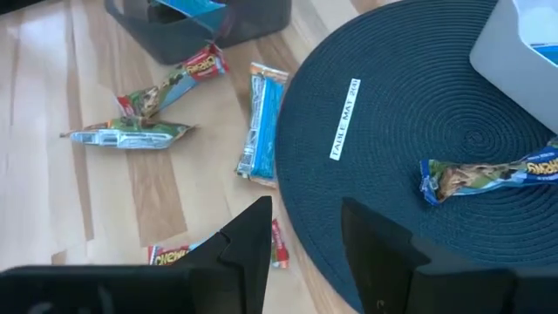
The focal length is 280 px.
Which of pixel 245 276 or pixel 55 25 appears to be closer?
pixel 245 276

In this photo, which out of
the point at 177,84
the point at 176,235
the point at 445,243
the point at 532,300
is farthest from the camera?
the point at 177,84

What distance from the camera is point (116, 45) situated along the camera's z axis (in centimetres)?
36.9

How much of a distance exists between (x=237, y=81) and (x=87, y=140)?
0.168m

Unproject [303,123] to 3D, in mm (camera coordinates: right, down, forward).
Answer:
(25, -37, 297)

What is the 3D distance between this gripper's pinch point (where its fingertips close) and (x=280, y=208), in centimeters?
16.2

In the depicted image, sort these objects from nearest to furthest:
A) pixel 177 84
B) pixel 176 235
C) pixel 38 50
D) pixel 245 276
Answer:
1. pixel 245 276
2. pixel 176 235
3. pixel 177 84
4. pixel 38 50

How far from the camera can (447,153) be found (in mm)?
271

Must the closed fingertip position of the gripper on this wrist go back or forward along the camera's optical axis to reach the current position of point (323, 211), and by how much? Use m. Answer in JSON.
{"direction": "forward", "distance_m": 0.153}

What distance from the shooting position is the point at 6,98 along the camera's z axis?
0.353 meters

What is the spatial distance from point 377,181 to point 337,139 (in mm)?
57

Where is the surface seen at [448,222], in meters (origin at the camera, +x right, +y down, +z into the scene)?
(0.148, 0.056, 0.248)

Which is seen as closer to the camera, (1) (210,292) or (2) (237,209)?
(1) (210,292)

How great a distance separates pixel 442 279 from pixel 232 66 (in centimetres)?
32.7

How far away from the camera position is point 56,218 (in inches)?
11.27

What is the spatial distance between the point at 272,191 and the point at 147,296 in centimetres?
23.9

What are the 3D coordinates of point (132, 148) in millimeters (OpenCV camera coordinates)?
(-154, -10, 293)

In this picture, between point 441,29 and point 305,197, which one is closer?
point 305,197

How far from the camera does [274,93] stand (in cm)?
29.6

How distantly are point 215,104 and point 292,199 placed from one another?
14.0cm

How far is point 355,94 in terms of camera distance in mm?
304

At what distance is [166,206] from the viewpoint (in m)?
0.280

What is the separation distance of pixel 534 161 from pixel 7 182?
1.690ft

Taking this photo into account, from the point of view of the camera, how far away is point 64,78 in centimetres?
35.7

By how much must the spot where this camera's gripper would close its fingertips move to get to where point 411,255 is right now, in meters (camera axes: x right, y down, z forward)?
(0.018, 0.003, -0.047)

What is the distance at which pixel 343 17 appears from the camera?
34.8 centimetres

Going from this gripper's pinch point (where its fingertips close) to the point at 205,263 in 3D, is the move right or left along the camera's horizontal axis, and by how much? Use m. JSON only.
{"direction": "left", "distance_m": 0.026}
